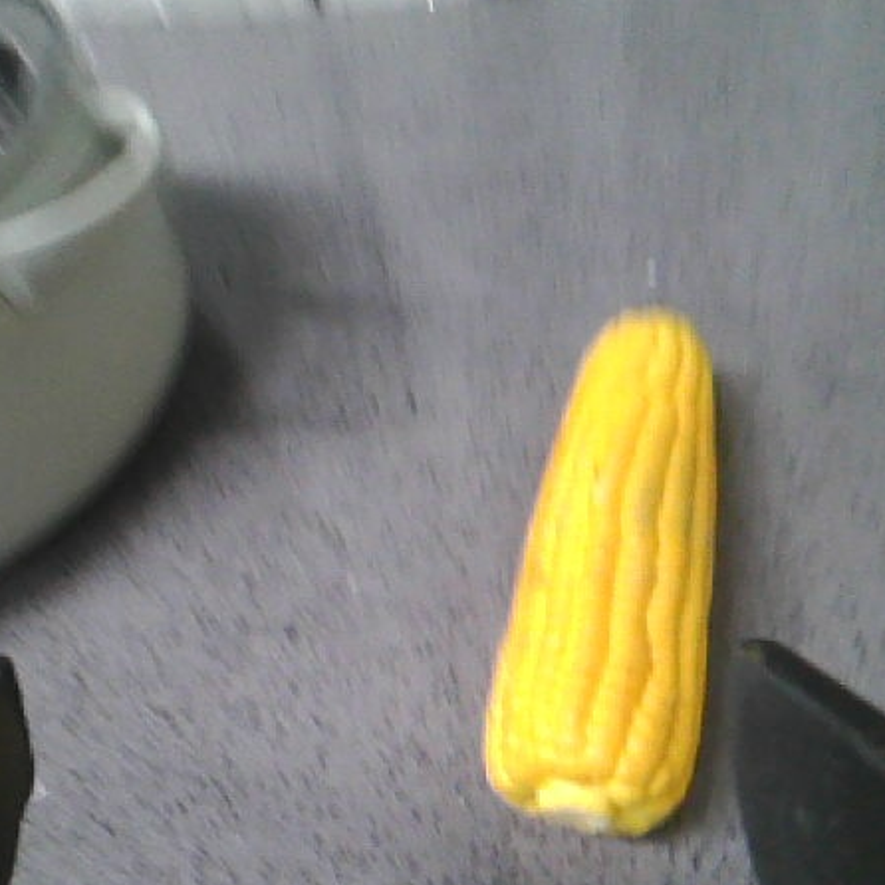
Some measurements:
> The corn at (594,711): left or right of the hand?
right
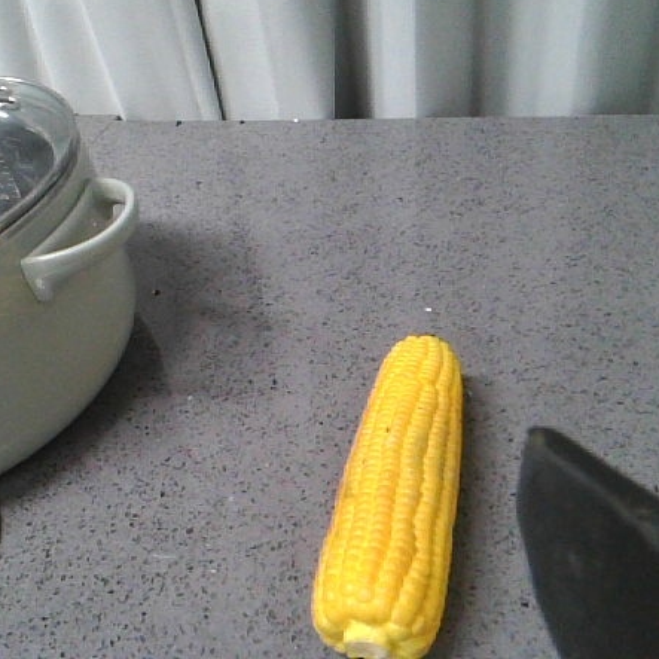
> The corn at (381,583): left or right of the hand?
right
